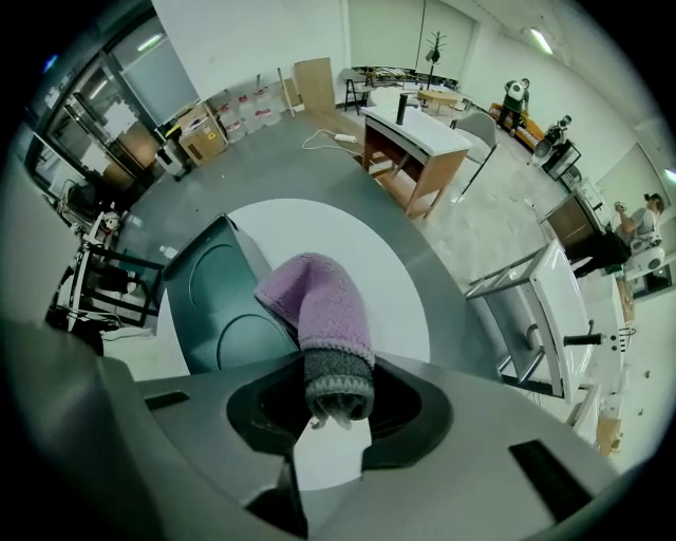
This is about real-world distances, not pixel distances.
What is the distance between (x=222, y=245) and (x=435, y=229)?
5.068ft

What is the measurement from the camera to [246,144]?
152.6 centimetres

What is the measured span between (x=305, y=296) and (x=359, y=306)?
0.117 feet

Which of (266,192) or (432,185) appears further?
(266,192)

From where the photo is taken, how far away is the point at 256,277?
0.488 ft

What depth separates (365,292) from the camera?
20.9cm

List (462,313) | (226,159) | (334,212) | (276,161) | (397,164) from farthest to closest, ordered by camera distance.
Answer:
1. (226,159)
2. (276,161)
3. (397,164)
4. (462,313)
5. (334,212)

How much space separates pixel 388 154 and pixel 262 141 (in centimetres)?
155.8

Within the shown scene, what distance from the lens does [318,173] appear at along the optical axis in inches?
46.71

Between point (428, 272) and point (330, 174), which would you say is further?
point (330, 174)

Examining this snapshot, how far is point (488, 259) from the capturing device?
1178 millimetres

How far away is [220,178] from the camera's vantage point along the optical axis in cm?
134.0

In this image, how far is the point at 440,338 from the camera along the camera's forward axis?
0.762 m

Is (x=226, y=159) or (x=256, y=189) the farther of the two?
(x=226, y=159)

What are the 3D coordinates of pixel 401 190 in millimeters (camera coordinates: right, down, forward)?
(543, -743, 1298)

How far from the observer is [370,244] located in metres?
0.229

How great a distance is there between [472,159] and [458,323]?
148.5 centimetres

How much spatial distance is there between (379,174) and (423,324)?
1558 mm

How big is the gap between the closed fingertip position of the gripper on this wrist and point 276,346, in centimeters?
5.6

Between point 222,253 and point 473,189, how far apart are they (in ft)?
7.686

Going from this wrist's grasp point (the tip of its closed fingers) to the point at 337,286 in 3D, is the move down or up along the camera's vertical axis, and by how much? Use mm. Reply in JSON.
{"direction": "up", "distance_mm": 44}

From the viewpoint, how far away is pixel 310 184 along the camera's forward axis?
45.29 inches

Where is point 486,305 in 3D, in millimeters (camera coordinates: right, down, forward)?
(957, 218, 831)

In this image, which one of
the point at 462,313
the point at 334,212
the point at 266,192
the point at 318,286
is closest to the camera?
the point at 318,286

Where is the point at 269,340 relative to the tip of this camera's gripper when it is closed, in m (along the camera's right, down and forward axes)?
(-0.057, 0.008, 0.023)

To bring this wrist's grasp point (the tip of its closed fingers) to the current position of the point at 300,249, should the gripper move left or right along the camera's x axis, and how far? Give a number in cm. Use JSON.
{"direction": "left", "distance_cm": 5.6}

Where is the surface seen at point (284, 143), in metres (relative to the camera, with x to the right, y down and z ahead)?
(-0.627, -1.431, 1.418)
